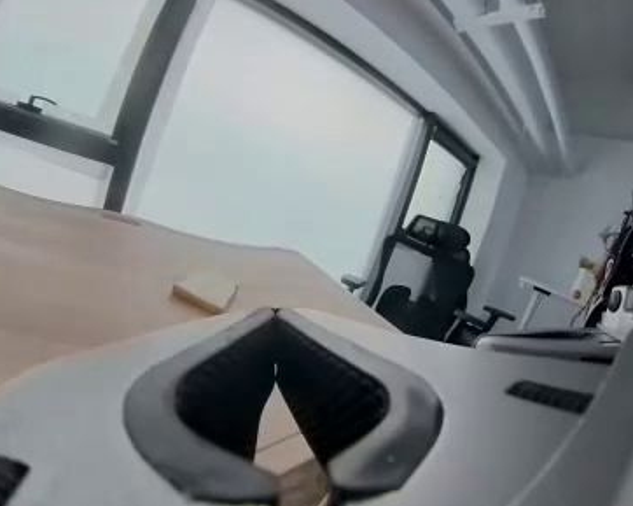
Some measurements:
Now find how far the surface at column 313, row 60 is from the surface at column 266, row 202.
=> 79.2 centimeters
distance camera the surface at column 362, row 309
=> 79.8 centimeters
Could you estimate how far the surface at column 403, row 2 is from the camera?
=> 89.5 centimeters
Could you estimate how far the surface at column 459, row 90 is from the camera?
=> 135.6 centimeters
